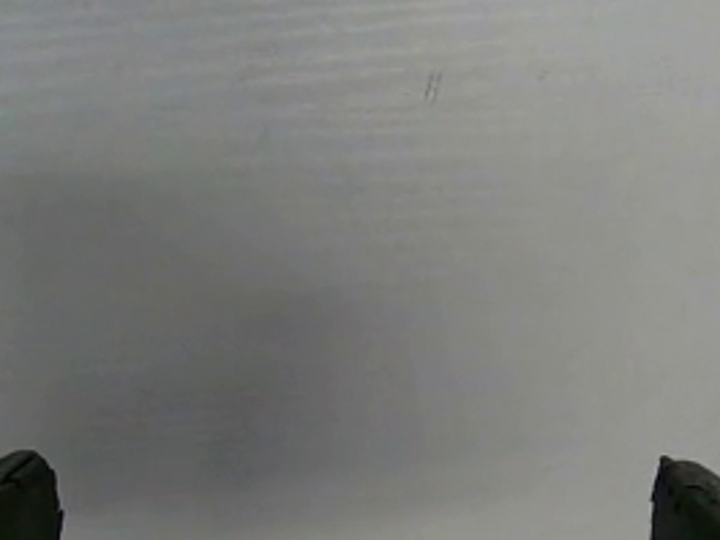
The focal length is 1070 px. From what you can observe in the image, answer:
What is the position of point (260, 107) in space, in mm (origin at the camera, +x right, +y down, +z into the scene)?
(-22, -35, 238)

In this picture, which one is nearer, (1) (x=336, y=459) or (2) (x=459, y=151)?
(2) (x=459, y=151)

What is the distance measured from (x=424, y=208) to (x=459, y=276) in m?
0.021

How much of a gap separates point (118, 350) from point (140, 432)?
0.077ft

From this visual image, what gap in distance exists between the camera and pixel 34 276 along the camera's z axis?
24.4 cm

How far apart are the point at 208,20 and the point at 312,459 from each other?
0.374 ft

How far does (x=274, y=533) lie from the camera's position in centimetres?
28.5

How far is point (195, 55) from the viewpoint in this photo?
0.758 feet

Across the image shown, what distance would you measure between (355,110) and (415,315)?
0.054 meters

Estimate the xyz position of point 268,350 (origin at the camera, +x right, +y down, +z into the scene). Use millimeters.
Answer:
(-22, 20, 262)

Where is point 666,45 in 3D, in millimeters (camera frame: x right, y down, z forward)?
(71, -51, 249)

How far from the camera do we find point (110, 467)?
26.8 centimetres

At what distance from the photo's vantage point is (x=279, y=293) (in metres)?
0.257

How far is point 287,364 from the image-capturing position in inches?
10.43

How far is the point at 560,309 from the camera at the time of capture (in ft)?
0.895

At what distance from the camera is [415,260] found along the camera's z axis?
0.260m

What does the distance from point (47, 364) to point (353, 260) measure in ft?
0.250

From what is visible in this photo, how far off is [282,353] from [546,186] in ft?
0.248

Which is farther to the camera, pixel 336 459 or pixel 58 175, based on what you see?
pixel 336 459

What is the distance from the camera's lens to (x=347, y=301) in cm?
26.1

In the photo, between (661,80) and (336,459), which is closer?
(661,80)
